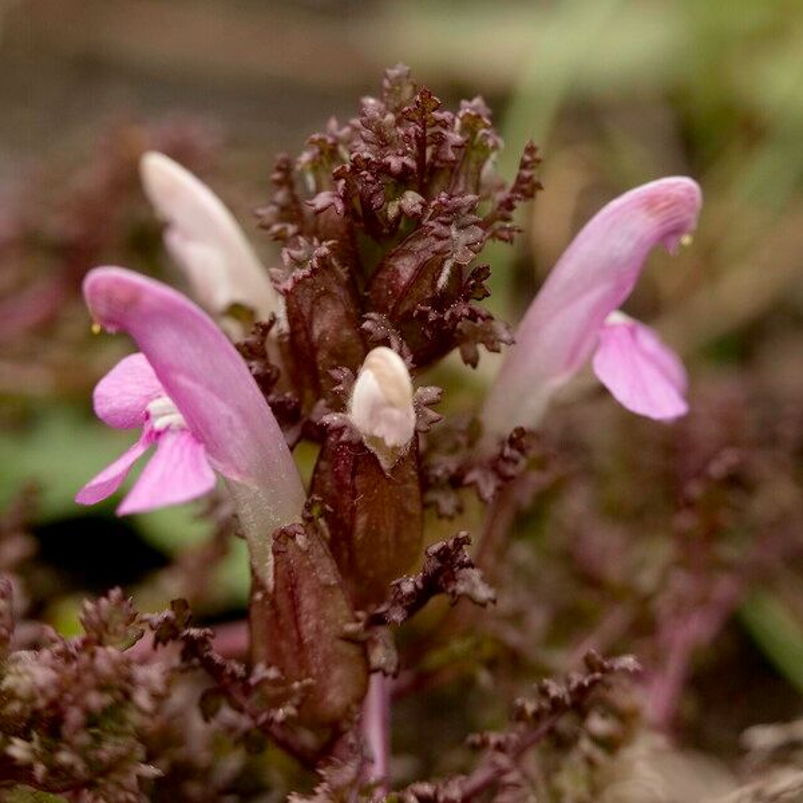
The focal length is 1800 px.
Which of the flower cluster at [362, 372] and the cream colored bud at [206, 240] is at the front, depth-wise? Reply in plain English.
Comparing how far the flower cluster at [362, 372] and the cream colored bud at [206, 240] are from the camera, the nearer is the flower cluster.
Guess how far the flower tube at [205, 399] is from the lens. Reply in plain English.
The flower tube at [205, 399] appears at a camera distance of 0.099 meters.
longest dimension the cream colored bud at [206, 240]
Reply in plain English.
Taking its longest dimension, the cream colored bud at [206, 240] measures about 0.014 meters.
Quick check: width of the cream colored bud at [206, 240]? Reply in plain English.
The cream colored bud at [206, 240] is roughly 0.005 meters across.
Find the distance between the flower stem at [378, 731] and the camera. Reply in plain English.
The distance from the camera to the flower stem at [378, 731] is 0.110 meters.
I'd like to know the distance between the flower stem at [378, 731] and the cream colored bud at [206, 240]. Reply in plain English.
The vector from the flower stem at [378, 731] to the cream colored bud at [206, 240] has a length of 0.035 meters.
